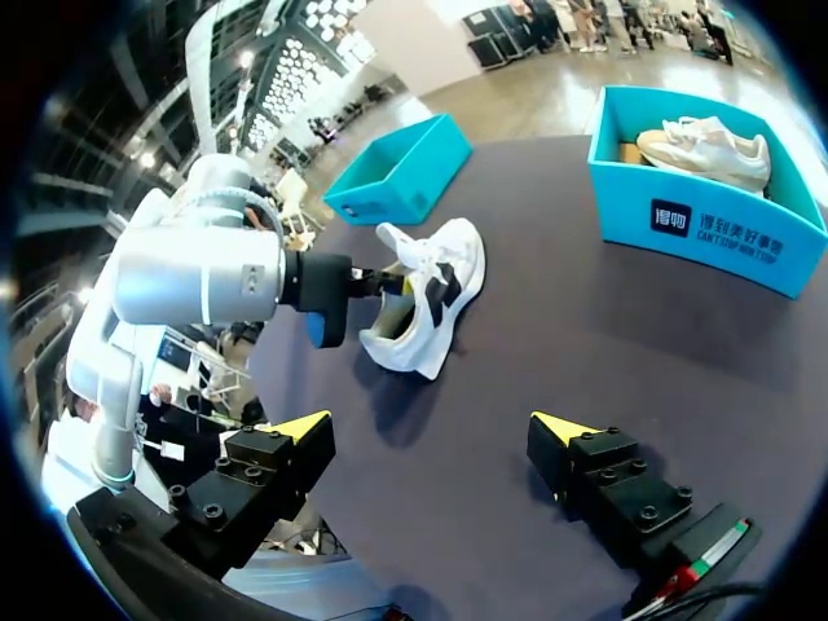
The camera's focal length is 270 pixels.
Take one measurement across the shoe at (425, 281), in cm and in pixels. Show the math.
Physical size: about 21.1 cm
Edge pixels: (412, 370), (433, 234)
Size in pixels = sqrt((433 - 412)^2 + (370 - 234)^2) = 138 px
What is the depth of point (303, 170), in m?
5.72
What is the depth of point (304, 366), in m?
0.63
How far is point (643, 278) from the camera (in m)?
0.28
